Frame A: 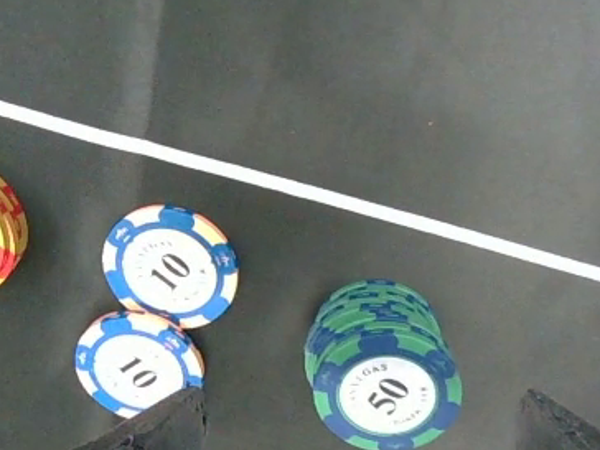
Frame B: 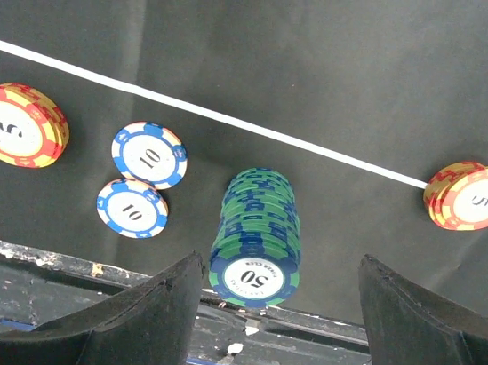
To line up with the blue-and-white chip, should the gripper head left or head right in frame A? left
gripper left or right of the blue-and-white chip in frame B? right
